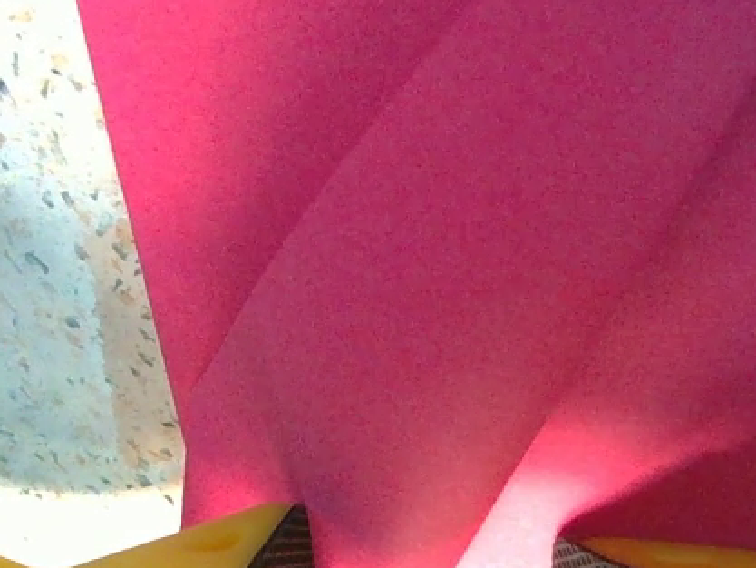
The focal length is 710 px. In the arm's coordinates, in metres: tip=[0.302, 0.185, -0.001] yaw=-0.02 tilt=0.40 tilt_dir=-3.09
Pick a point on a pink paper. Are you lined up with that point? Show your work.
Pink paper: pixel (588, 287)
Where the gripper would land: (455, 539)
Gap right in the picture ≈ 0.015 m
Gap up in the picture ≈ 0.043 m
Picture right, in the arm's axes = (cos(yaw), sin(yaw)) = (cos(-0.02), sin(-0.02)) = (1.000, -0.020)
Picture up, in the arm's axes = (-sin(yaw), cos(yaw)) = (0.020, 1.000)
Move = gap right · picture right + gap up · picture up = 0.015 · (1.000, -0.020) + 0.043 · (0.020, 1.000) = (0.016, 0.043) m
Target = tip + move = (0.302, 0.185) + (0.016, 0.043) = (0.318, 0.228) m
Length of the move = √(0.016² + 0.043²) = 0.046 m
Lined up (within 0.02 m)? 0.046 ≥ 0.02, so no
